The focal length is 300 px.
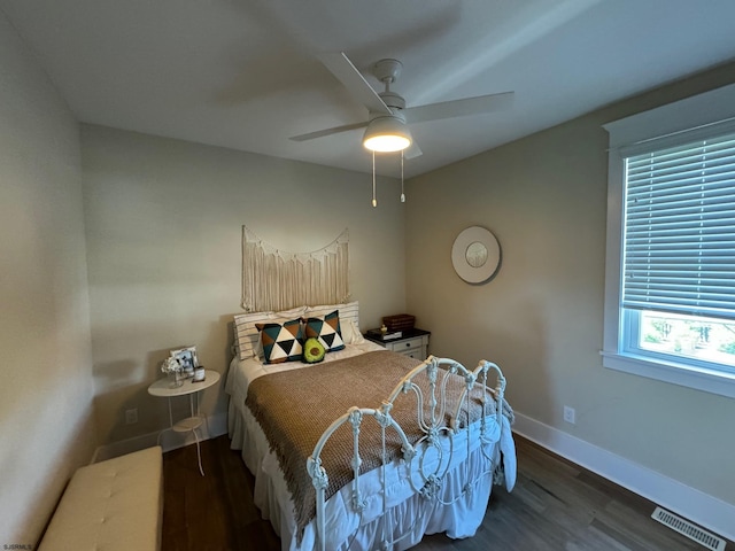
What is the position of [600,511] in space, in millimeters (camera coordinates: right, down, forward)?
(1386, 1406, 1812)

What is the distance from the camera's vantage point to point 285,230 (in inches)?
117

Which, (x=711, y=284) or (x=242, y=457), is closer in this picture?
(x=711, y=284)

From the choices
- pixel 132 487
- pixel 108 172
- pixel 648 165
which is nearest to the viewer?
pixel 132 487

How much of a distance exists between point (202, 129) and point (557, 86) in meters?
2.40

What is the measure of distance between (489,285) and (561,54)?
1.79 metres

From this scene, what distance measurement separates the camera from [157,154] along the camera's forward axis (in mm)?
2400

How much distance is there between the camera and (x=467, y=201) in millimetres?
2998

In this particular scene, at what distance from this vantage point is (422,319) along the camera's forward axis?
12.0ft

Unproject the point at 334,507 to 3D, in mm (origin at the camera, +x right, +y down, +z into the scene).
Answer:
(-134, 950, 1241)

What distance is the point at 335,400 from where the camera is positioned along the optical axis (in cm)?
179

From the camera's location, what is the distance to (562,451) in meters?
2.32

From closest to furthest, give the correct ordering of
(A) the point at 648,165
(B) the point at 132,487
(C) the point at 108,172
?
(B) the point at 132,487 < (A) the point at 648,165 < (C) the point at 108,172

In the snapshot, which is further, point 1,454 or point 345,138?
point 345,138

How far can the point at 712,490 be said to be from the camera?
1.69 m

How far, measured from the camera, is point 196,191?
2.56m

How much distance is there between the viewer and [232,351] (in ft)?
8.93

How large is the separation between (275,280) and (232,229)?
0.60 m

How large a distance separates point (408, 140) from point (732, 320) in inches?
78.4

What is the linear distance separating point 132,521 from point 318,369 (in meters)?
1.24

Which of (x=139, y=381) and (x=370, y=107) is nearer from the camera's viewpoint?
(x=370, y=107)

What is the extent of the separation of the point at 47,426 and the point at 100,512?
46 centimetres

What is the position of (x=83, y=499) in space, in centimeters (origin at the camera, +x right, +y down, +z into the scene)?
(-132, 104, 141)
